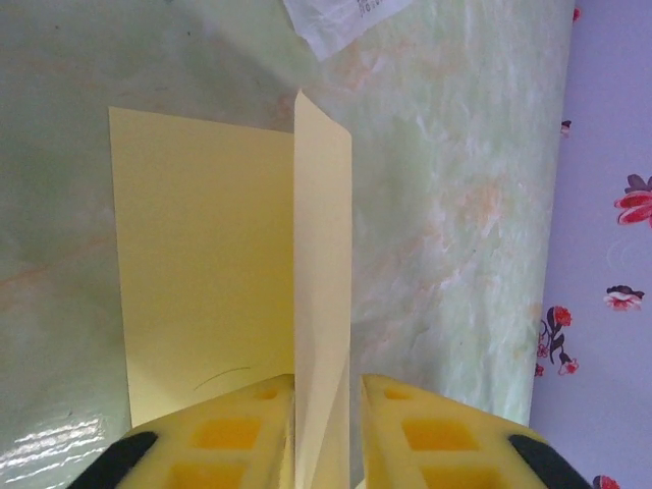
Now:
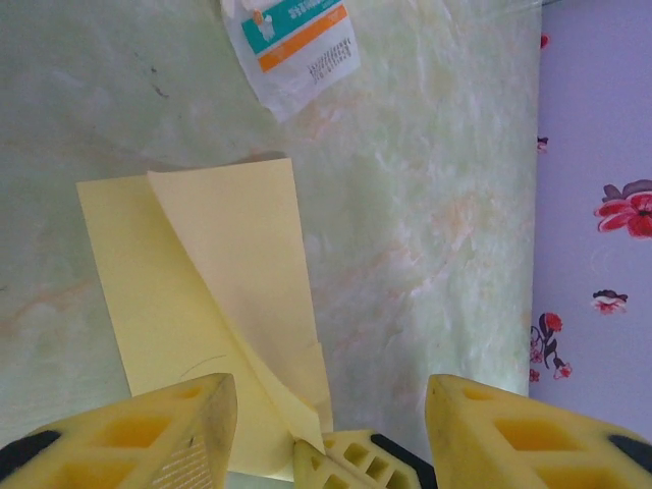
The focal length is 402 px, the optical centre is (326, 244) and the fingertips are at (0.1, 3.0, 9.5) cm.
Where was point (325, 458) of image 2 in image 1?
out of view
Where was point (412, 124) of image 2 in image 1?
[454, 88]
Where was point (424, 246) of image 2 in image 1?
[456, 231]
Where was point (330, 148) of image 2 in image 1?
[370, 105]
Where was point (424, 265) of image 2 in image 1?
[455, 253]
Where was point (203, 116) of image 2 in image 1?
[219, 38]
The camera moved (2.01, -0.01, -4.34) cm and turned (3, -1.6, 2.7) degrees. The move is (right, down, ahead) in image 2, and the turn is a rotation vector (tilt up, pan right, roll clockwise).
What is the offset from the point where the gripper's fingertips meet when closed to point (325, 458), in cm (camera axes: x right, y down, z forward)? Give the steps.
Match in image 1: out of view, so can't triangulate
Estimated depth: about 19.3 cm
Right of the camera = (x - centre x) * depth / focal length = (325 - 326) * 19.3 / 402 = 0.0 cm
Down from the camera = (y - centre y) * depth / focal length = (458 - 244) * 19.3 / 402 = 10.3 cm
Offset = (right, down, depth) - fingertips = (0.0, 10.3, 19.3) - (0.1, 3.0, 9.5) = (-0.1, 7.3, 9.8) cm
If I closed now, would that point be between the fingertips? no
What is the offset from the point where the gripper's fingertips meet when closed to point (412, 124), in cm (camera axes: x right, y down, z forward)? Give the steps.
Match in image 1: (454, 88)
Lens distortion: small
With the camera's turn undone = (454, 88) rotated by (-3, 1.6, -2.7) degrees = (457, 104)
Shift in x = 457 - 412 = 45 px
Pixels from centre = 457 - 326 = 131 px
Depth = (focal length * move right - pixels from centre * move ahead) / shift = (402 * 2.01 - 131 * (-4.34)) / 45 = (808.02 - (-568.54)) / 45 = 1376.56 / 45 = 30.6 cm
Right of the camera = (x - centre x) * depth / focal length = (412 - 326) * 30.6 / 402 = 6.5 cm
Down from the camera = (y - centre y) * depth / focal length = (124 - 244) * 30.6 / 402 = -9.1 cm
Offset = (right, down, depth) - fingertips = (6.5, -9.1, 30.6) - (0.1, 3.0, 9.5) = (6.4, -12.1, 21.1) cm
If I closed now, would that point be between the fingertips? no
